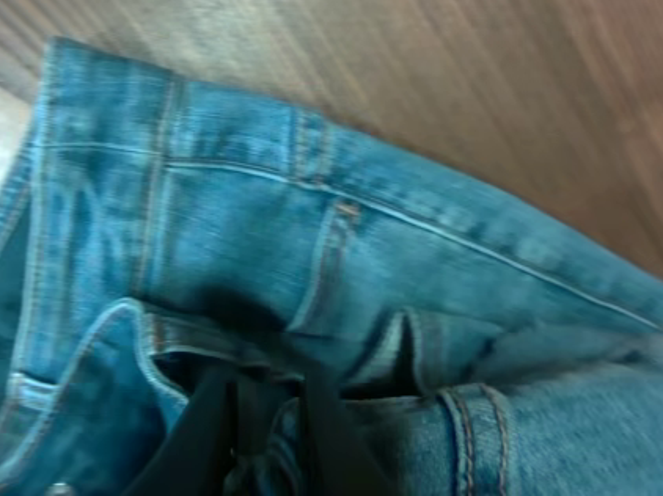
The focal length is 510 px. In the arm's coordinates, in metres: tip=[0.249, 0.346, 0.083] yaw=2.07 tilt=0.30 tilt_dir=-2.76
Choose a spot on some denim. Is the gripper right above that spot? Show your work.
Denim: pixel (212, 229)
Spot straight below the gripper: (259, 269)
Gap right in the image ≈ -0.016 m
Gap up in the image ≈ 0.014 m
Image right, in the arm's axes = (cos(yaw), sin(yaw)) = (cos(2.07), sin(2.07)) = (-0.479, 0.878)
Image up, in the arm's axes = (-sin(yaw), cos(yaw)) = (-0.878, -0.479)
Move = gap right × image right + gap up × image up = -0.016 × (-0.479, 0.878) + 0.014 × (-0.878, -0.479) = (-0.005, -0.021) m
Target = tip + move = (0.249, 0.346) + (-0.005, -0.021) = (0.244, 0.325) m
Length of the move = √((-0.005)² + (-0.021)²) = 0.022 m
Lined up (within 0.02 m)? 0.022 ≥ 0.02, so no
